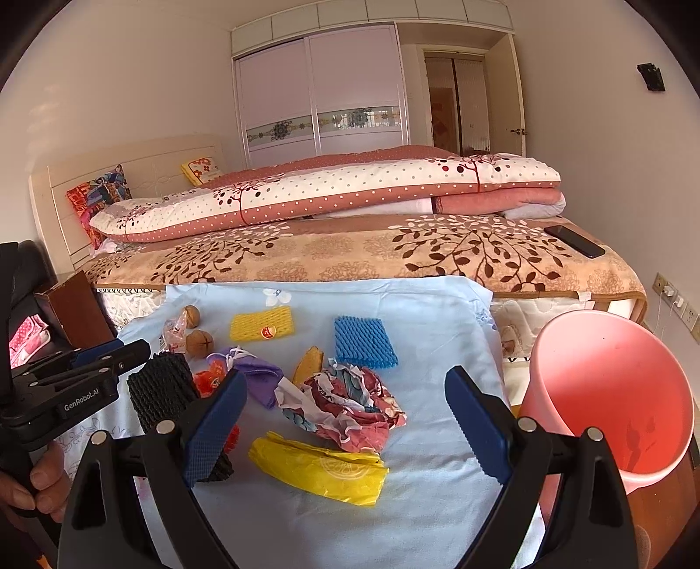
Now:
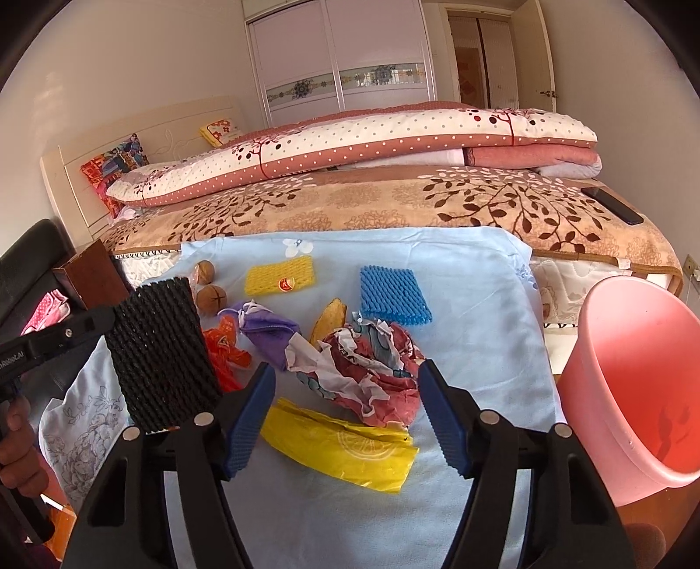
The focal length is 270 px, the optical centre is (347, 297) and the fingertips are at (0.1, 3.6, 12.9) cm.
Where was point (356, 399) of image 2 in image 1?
[334, 429]
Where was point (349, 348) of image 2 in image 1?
[327, 389]
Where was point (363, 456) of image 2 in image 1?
[343, 476]
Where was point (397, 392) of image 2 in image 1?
[369, 424]
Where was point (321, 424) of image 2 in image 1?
[306, 452]
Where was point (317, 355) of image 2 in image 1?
[301, 394]
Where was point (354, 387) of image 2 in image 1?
[333, 421]
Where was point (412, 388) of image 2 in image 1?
[381, 420]
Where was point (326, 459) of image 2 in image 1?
[311, 480]
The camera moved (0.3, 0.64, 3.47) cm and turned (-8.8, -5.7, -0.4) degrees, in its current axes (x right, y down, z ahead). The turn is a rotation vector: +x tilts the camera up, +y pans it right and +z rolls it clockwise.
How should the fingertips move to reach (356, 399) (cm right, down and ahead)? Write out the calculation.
In image 1: (334, 429)
Lens distortion: too large to triangulate
Depth by eye ≈ 12.7 cm
Right of the camera ≈ 0.4 cm
Down from the camera ≈ 5.0 cm
From the fingertips = (right, down, depth) - fingertips = (0.4, 5.0, 12.7) - (0.1, 3.6, 12.9) = (0.3, 1.4, -0.2) cm
Is that point where the fingertips would close? maybe
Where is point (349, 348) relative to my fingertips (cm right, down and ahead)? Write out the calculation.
In image 1: (327, 389)
Lens distortion: small
Without the rotation = (327, 389) rotated by (8.8, 5.7, 0.4) degrees = (354, 344)
Parallax in x = 354 - 349 = 5 px, too small to triangulate
Depth by eye ≈ 16.2 cm
Right of the camera = (x - centre x) · depth / focal length = (349 - 347) · 16.2 / 270 = 0.1 cm
Down from the camera = (y - centre y) · depth / focal length = (348 - 297) · 16.2 / 270 = 3.1 cm
From the fingertips = (right, down, depth) - fingertips = (0.1, 3.1, 16.2) - (0.1, 3.6, 12.9) = (0.0, -0.5, 3.3) cm
Is that point where the fingertips would close? no
